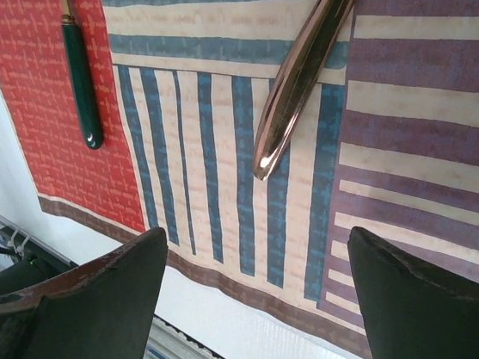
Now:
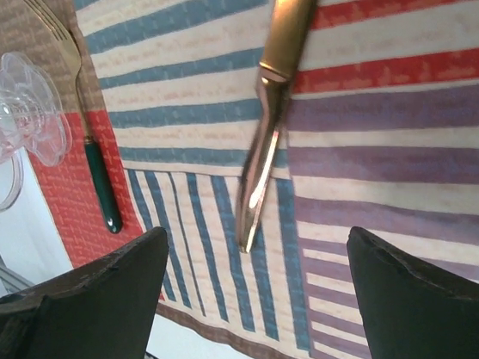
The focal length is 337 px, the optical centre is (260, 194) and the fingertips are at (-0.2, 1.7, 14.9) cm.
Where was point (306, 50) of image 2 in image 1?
out of view
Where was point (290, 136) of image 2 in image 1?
[358, 23]
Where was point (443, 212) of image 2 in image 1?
out of view
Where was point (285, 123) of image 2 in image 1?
[356, 3]
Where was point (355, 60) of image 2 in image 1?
out of view
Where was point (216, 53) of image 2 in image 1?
out of view
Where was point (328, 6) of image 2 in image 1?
out of view
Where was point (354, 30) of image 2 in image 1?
out of view
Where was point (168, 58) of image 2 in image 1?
out of view
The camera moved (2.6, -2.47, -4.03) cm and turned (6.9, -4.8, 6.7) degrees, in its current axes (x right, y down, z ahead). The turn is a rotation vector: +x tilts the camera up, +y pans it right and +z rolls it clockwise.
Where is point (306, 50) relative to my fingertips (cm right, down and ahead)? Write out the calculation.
In image 1: out of view, so can't triangulate
Depth by eye ~ 14.8 cm
Right of the camera = (x - centre x) * depth / focal length = (306 - 260) * 14.8 / 337 = 2.0 cm
Down from the camera = (y - centre y) * depth / focal length = (50 - 194) * 14.8 / 337 = -6.3 cm
From the fingertips = (right, down, depth) - fingertips = (2.0, -6.3, 14.8) - (-0.2, 1.7, 14.9) = (2.2, -8.0, -0.1) cm
Would closing now pinch that exact spot? no
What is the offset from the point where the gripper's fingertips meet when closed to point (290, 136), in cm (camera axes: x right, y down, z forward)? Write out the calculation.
In image 1: (358, 23)
Lens distortion: small
Corrected for the turn = (358, 23) rotated by (-6.9, 4.8, -6.7) degrees = (365, 56)
Parallax in y = 56 - 136 = -80 px
Pixels from centre = 56 - 194 = -138 px
Depth = (focal length * move down - pixels from centre * move ahead) / parallax = (337 * (-2.47) - (-138) * (-4.03)) / (-80) = (-832.39 - 556.14) / (-80) = -1388.53 / (-80) = 17.4 cm
Right of the camera = (x - centre x) * depth / focal length = (290 - 260) * 17.4 / 337 = 1.5 cm
Down from the camera = (y - centre y) * depth / focal length = (136 - 194) * 17.4 / 337 = -3.0 cm
From the fingertips = (right, down, depth) - fingertips = (1.5, -3.0, 17.4) - (-0.2, 1.7, 14.9) = (1.7, -4.7, 2.5) cm
Would closing now pinch that exact spot? no
